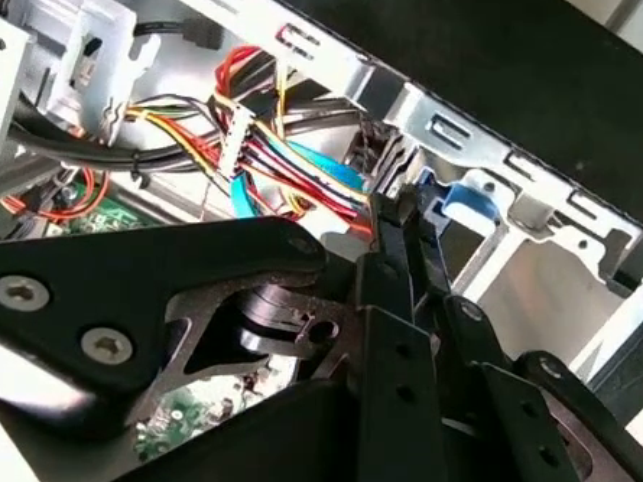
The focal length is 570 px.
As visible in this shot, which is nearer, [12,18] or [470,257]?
[470,257]

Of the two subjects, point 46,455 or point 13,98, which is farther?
point 13,98

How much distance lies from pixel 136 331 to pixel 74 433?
0.56 inches

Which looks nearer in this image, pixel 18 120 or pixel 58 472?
pixel 58 472

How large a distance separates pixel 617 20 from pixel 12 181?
1.026 feet

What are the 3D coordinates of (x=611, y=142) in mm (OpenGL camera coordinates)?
(77, 26, -148)

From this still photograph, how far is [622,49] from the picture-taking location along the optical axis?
0.462 ft

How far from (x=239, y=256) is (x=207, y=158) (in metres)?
0.168

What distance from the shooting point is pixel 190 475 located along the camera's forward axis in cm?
6.4

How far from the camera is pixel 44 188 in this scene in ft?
1.038

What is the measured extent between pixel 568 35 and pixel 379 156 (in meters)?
0.156

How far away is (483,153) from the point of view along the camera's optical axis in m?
0.158

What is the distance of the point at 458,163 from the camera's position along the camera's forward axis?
0.160 metres

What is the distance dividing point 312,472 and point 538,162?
0.118 metres

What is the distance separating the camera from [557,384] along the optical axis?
113mm

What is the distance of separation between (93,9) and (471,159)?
18.9 cm

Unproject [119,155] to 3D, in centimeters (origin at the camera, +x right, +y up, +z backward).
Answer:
(-9.6, 4.1, -28.2)

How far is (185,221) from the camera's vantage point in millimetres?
348

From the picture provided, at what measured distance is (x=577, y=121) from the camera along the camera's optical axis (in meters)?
0.147

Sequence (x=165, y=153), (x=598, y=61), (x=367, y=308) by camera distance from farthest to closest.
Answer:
(x=165, y=153) → (x=598, y=61) → (x=367, y=308)

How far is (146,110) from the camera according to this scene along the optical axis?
10.91 inches

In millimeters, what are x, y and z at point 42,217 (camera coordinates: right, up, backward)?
(-145, 12, -308)

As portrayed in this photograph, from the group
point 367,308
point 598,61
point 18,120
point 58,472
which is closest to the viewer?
point 58,472
